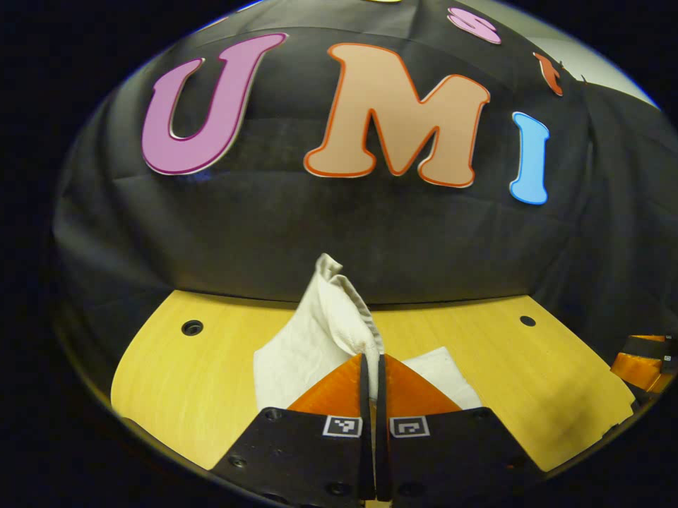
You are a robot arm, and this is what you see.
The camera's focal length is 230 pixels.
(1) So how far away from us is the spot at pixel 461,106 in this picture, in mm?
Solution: 275mm
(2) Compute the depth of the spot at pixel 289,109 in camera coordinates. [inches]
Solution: 10.8in
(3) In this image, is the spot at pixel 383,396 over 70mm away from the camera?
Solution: yes
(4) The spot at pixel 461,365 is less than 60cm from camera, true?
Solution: yes
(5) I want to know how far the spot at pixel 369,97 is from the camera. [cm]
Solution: 27.0cm
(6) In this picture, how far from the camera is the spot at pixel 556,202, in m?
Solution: 0.381m
